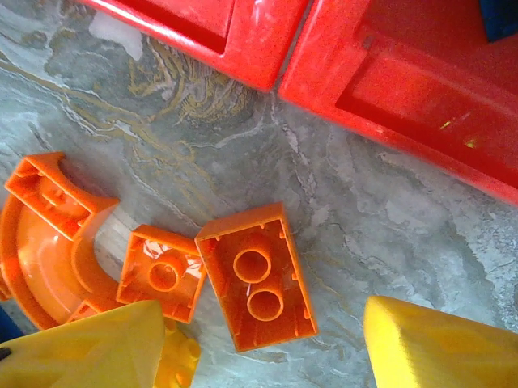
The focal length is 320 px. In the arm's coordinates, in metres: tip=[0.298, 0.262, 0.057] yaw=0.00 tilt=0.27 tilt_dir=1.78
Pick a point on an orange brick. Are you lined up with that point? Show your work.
Orange brick: at (255, 279)
Spot straight below the gripper: (266, 284)
Gap right in the picture ≈ -0.004 m
Gap up in the picture ≈ 0.002 m
Picture right, in the arm's axes = (cos(yaw), sin(yaw)) = (cos(0.00), sin(0.00)) = (1.000, 0.000)
Picture up, in the arm's axes = (-sin(yaw), cos(yaw)) = (0.000, 1.000)
Move = gap right × picture right + gap up × picture up = -0.004 × (1.000, 0.000) + 0.002 × (0.000, 1.000) = (-0.004, 0.002) m
Target = tip + move = (0.298, 0.262) + (-0.004, 0.002) = (0.294, 0.264) m
Length of the move = √((-0.004)² + 0.002²) = 0.004 m
Lined up (within 0.02 m)? 0.004 < 0.02, so yes
